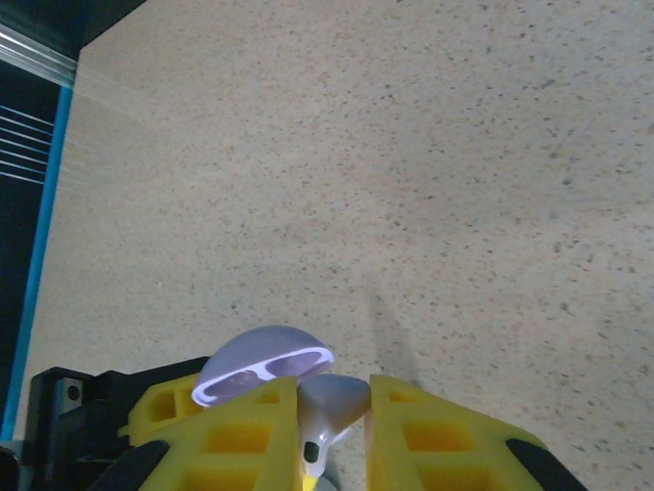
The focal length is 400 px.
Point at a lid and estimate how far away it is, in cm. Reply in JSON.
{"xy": [264, 353], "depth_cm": 12.7}
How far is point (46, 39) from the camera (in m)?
0.673
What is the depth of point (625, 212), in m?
0.199
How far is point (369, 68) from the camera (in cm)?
30.9
